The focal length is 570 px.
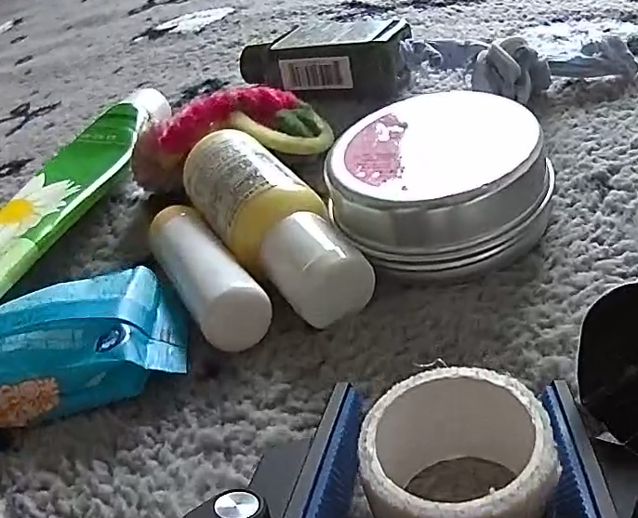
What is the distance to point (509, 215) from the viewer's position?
14.5 cm

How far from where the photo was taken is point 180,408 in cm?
13.7

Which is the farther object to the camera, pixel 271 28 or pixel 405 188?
pixel 271 28

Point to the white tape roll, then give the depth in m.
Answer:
(457, 472), 0.105 m

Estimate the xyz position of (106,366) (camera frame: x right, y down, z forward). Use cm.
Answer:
(-5.5, 2.6, 13.7)

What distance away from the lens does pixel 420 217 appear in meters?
0.144

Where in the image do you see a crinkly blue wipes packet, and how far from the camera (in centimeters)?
[47,356], 13.8 centimeters

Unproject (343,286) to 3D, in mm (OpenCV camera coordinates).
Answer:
(6, 7, 147)

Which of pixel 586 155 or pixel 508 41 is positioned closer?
pixel 586 155

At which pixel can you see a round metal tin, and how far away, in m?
[443, 189], 0.144 m

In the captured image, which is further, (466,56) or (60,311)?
(466,56)

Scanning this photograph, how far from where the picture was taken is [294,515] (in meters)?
0.079

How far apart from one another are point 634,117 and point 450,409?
6.27 inches

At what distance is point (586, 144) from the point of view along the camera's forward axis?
186 mm

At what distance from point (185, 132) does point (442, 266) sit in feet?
0.359

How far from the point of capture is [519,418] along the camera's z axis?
3.66 inches

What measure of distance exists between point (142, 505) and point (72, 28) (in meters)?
0.585

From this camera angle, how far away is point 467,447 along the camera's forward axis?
4.13 inches

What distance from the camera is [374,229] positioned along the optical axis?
0.492ft

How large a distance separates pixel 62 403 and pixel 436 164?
120 millimetres
